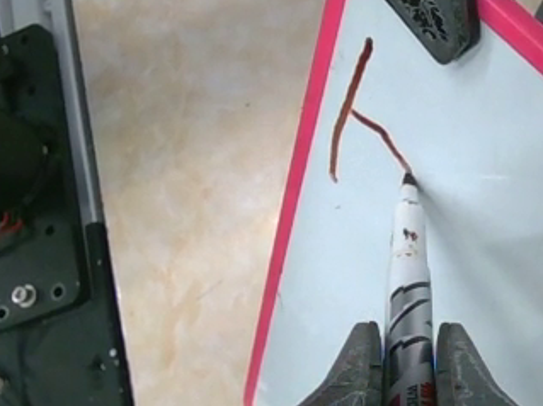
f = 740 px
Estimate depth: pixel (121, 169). 488 mm, roughly.
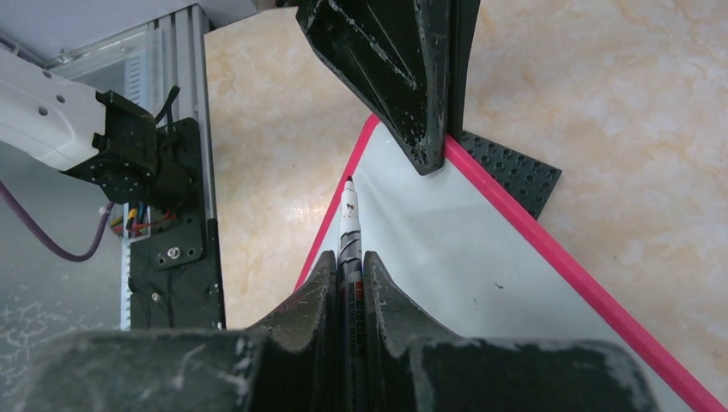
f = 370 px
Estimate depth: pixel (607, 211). 353 mm, roughly.
